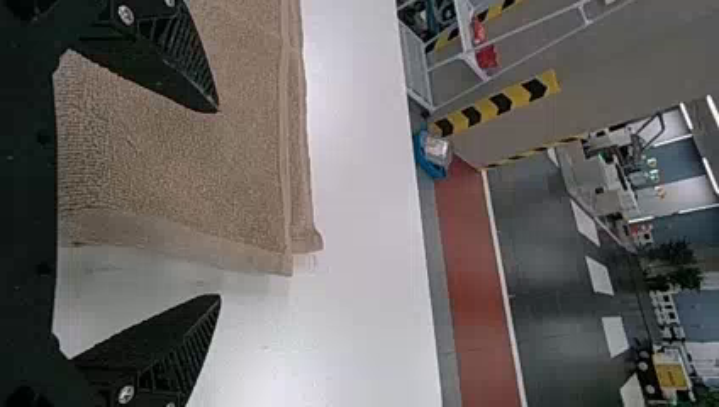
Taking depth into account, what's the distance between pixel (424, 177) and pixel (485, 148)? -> 68cm
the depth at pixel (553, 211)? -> 485cm
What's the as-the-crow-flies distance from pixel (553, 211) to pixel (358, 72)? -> 508cm
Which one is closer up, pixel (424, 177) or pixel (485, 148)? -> pixel (424, 177)
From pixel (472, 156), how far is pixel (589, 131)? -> 77cm
